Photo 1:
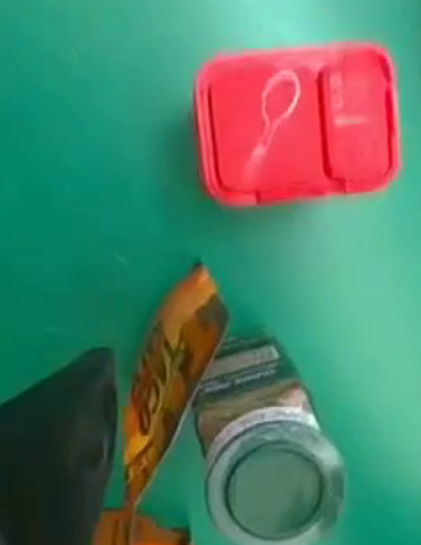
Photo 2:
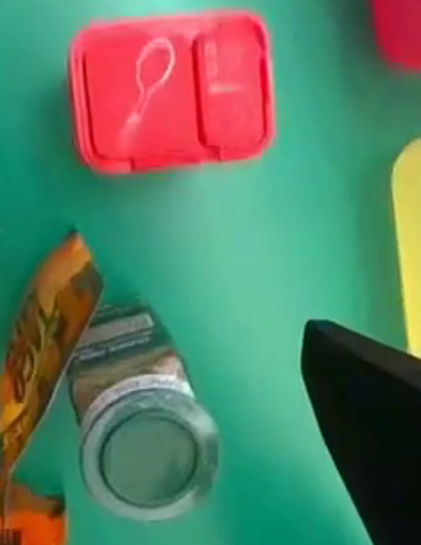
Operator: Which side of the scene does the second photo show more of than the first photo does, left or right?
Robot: Right
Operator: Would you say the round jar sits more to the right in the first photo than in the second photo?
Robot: Yes
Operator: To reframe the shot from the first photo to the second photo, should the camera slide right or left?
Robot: Right
